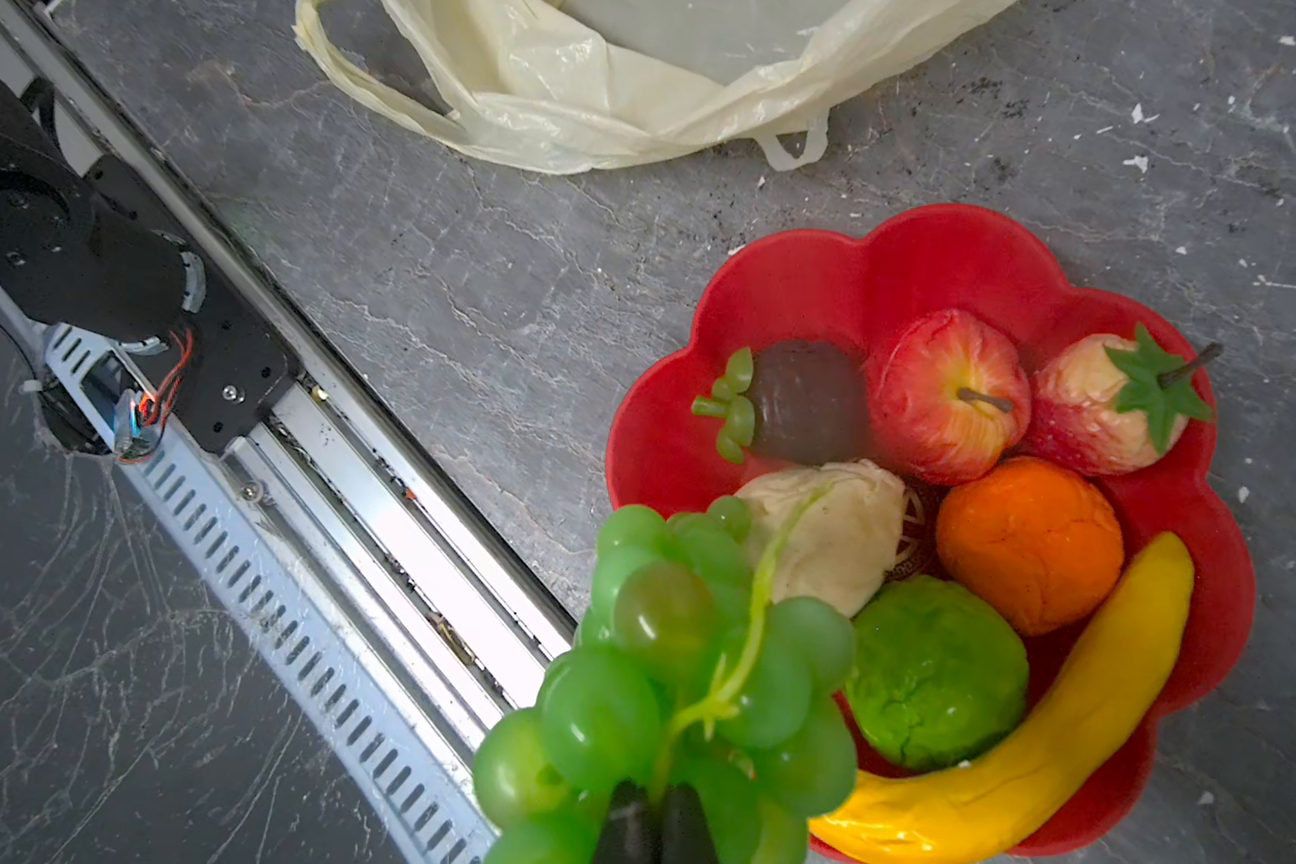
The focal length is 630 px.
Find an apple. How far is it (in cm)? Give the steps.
Position in the image: (947, 385)
Edges: (896, 342), (999, 457)
Apparent size = sqrt((999 - 896)^2 + (457 - 342)^2) = 154 px
True size ≈ 5.8 cm
Distance = focal length * true size / apparent size = 630 * 5.8 / 154 = 23.7 cm
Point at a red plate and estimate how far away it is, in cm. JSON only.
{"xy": [809, 283], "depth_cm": 30.0}
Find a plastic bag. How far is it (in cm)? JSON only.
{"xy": [639, 24], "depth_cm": 36.6}
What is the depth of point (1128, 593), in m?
0.244
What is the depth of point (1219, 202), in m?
0.308
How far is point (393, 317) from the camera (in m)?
0.366
